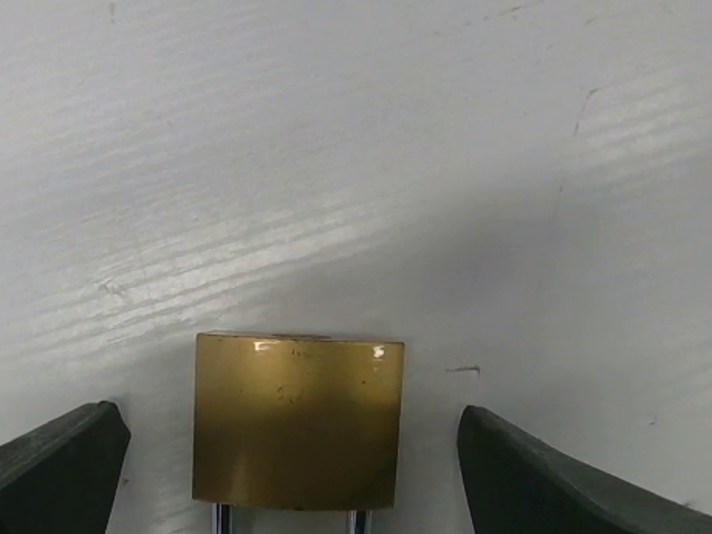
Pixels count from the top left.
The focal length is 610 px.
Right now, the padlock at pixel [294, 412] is 1.0 centimeters from the gripper tips.
